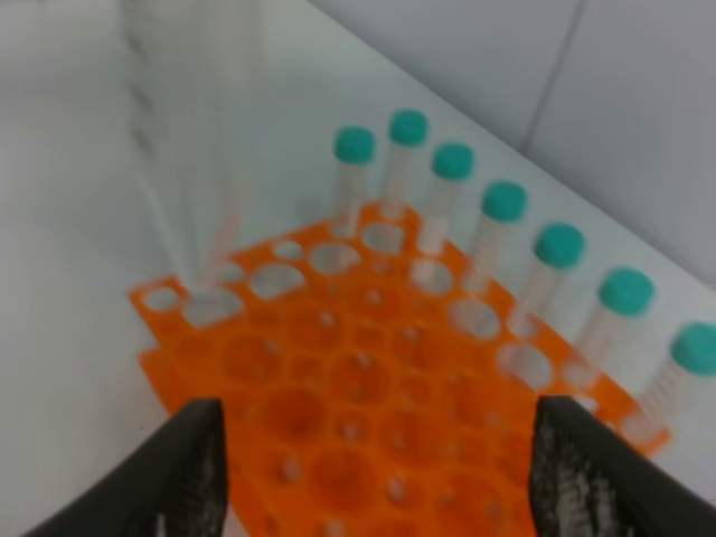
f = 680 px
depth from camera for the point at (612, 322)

291 mm.

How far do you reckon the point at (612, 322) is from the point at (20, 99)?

481 mm.

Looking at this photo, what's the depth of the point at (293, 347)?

328 mm.

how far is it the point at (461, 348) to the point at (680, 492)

262 mm.

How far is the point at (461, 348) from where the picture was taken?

347 mm.

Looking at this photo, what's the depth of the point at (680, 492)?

86 mm.

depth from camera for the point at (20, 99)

546 mm.

